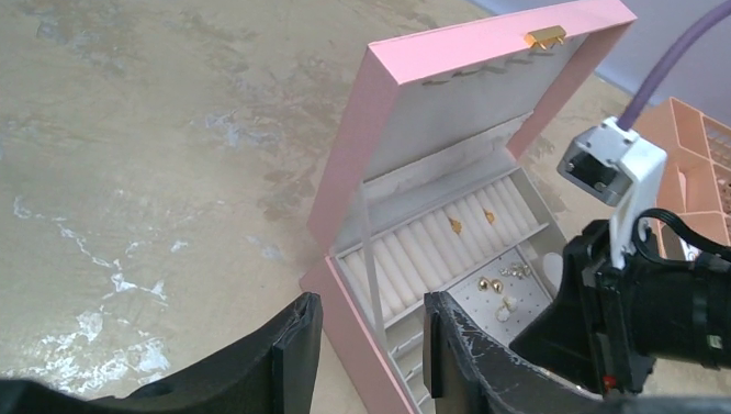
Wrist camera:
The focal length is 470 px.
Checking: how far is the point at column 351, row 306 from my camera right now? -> Around 34.6 centimeters.
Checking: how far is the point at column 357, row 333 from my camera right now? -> Around 35.4 centimeters.
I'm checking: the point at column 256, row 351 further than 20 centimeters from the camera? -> No.
